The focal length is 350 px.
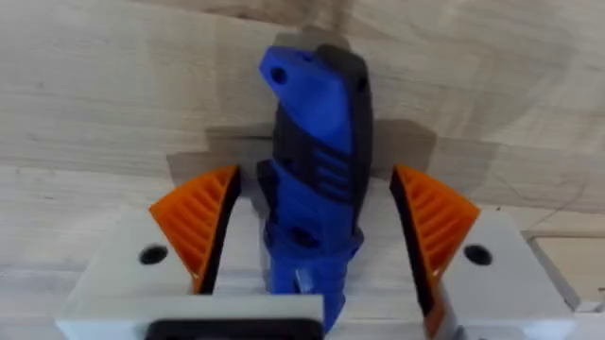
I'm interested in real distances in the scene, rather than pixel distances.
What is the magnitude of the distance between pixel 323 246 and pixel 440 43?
0.365ft

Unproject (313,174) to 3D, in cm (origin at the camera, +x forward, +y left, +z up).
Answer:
(17.5, -0.3, -0.5)

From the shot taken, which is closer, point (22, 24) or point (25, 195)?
point (22, 24)

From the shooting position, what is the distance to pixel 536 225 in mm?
248

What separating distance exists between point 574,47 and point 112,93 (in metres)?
0.227

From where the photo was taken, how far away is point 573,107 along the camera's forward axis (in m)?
0.191

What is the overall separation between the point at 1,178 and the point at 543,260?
0.348 m

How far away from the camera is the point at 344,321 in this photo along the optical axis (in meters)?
0.303

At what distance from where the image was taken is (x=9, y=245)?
0.718ft

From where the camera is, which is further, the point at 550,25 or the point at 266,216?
the point at 266,216

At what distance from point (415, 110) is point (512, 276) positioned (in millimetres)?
101

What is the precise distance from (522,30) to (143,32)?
0.174 metres

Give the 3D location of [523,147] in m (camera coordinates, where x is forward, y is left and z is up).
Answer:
(0.205, -0.128, 0.010)

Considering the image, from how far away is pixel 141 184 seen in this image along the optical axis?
0.652 ft

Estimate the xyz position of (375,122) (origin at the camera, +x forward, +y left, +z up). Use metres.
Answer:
(0.186, -0.037, 0.023)

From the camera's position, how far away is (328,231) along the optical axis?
0.524 feet

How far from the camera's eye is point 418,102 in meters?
0.181

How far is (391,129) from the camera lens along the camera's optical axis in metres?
0.190

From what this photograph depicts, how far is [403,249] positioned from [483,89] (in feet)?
0.413

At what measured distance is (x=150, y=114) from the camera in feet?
0.570

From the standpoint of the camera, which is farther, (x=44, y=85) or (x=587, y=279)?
(x=587, y=279)
